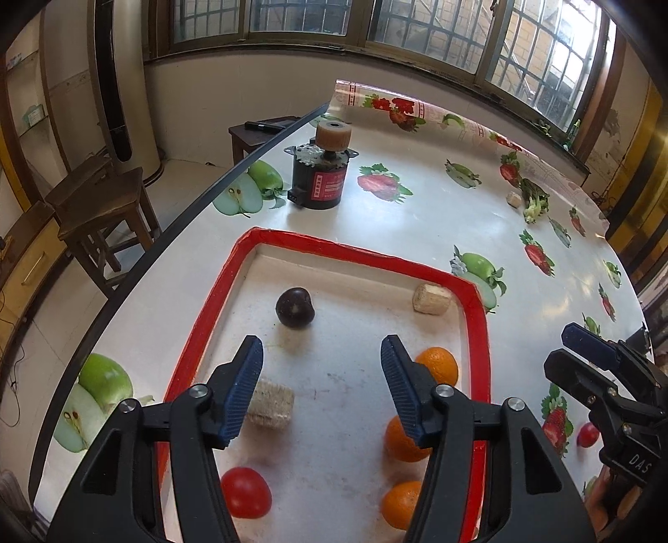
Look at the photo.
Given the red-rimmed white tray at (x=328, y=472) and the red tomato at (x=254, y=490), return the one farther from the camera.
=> the red-rimmed white tray
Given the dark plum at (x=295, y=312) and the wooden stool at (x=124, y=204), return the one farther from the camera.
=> the wooden stool
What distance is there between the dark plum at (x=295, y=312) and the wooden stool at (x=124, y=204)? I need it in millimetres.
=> 837mm
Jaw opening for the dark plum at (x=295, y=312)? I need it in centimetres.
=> 2.5cm
